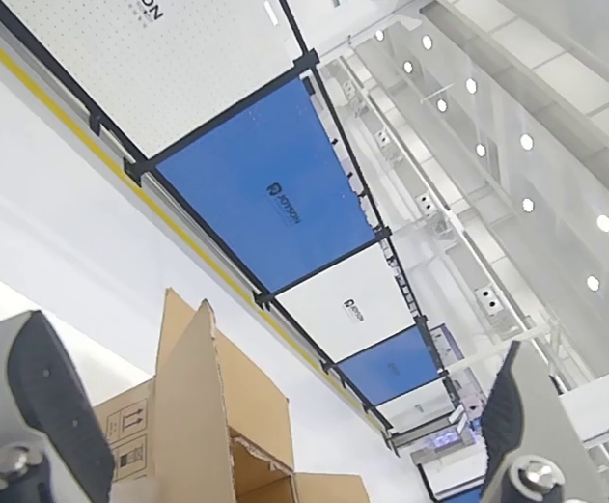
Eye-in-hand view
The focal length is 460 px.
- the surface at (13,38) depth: 2.13 meters
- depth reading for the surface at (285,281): 3.53 meters
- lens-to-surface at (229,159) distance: 2.75 meters
